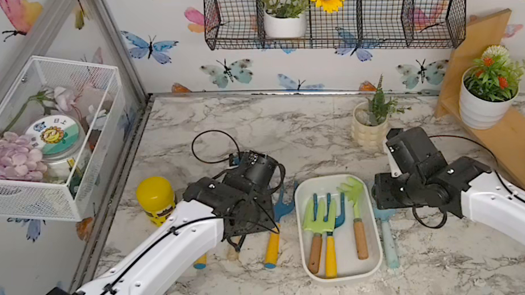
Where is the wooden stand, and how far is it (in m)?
(522, 145), 1.037 m
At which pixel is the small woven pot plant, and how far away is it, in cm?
(369, 119), 104.4 cm
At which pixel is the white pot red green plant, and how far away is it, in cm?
(489, 85), 94.5 cm
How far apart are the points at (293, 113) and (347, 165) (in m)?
0.227
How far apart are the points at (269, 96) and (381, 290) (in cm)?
64.8
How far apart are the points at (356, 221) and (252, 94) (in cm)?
53.2
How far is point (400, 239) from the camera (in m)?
0.956
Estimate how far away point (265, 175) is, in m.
0.681
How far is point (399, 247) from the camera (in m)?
0.943
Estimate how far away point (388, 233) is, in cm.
95.2
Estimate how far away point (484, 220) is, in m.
0.585
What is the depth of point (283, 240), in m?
0.955
